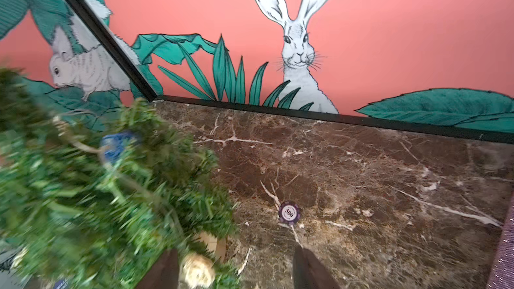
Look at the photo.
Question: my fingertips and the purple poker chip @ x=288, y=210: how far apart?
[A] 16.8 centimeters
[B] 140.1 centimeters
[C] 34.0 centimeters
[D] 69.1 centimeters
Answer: [C] 34.0 centimeters

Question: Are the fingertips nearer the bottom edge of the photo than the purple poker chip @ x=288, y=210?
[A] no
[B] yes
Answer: [B] yes

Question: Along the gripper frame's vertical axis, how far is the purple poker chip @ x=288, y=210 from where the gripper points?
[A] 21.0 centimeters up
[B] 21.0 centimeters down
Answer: [B] 21.0 centimeters down

